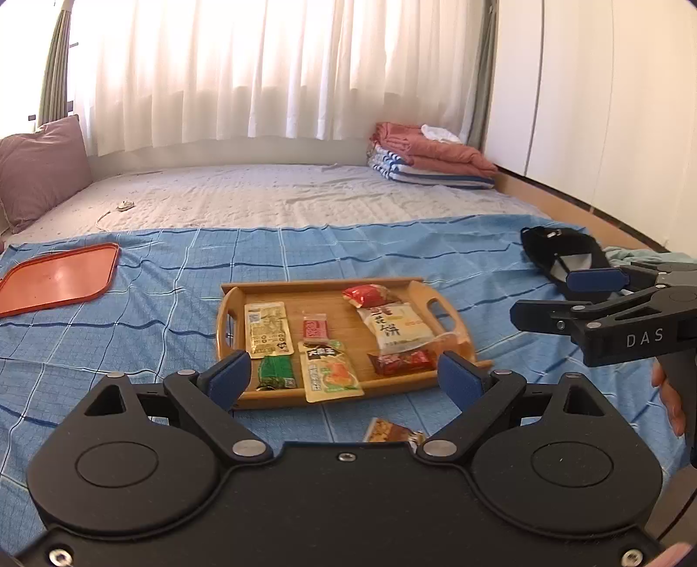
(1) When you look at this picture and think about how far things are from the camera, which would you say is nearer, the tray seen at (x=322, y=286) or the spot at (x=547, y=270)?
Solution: the tray seen at (x=322, y=286)
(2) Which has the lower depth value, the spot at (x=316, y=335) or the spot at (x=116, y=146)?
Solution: the spot at (x=316, y=335)
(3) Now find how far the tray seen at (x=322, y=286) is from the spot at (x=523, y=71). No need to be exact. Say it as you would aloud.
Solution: one thousand four hundred forty-five millimetres
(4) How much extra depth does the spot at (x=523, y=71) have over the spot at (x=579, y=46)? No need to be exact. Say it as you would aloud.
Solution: three hundred forty-one millimetres
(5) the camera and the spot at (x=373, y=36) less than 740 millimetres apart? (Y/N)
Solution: N
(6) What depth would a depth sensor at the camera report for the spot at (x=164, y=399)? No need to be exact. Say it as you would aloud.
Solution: eighty-one millimetres
